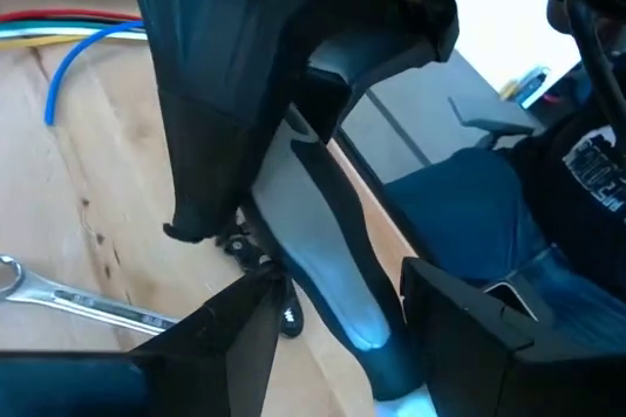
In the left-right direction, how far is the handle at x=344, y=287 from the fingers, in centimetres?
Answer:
0.2 cm to the left
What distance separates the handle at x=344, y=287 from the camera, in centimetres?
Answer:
9.7 cm
